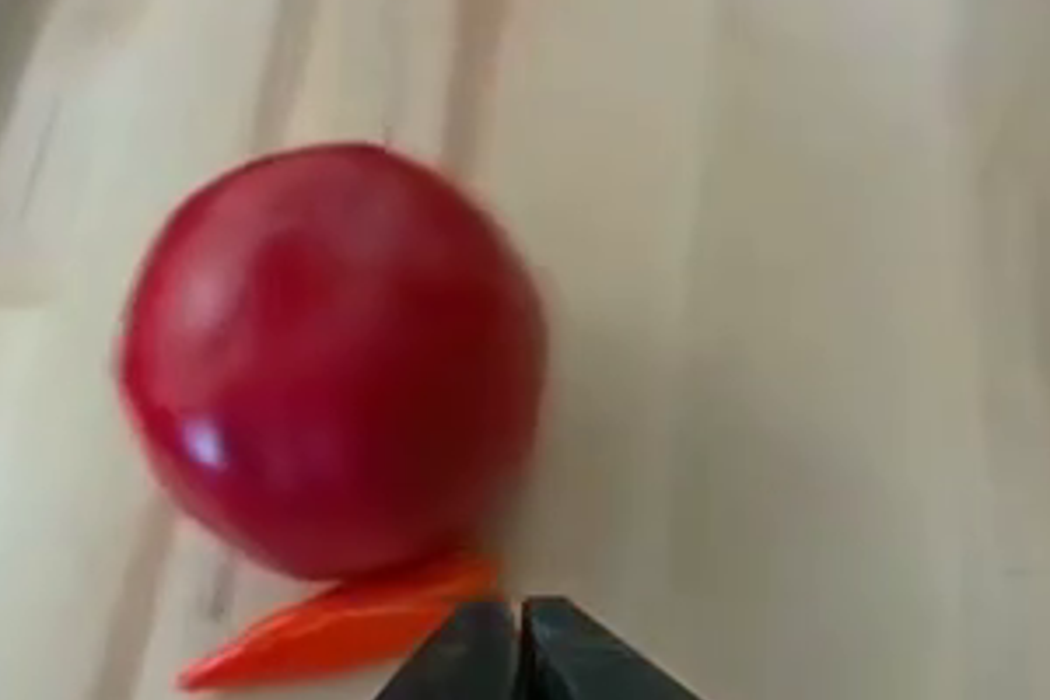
Choose up or down. In the frame, which way is the carrot from the tomato seen at (334, 355)?
1) down
2) up

1) down

Is the width of the tomato seen at (334, 355) shorter than 0.2 metres?
1) Yes
2) No

1) Yes

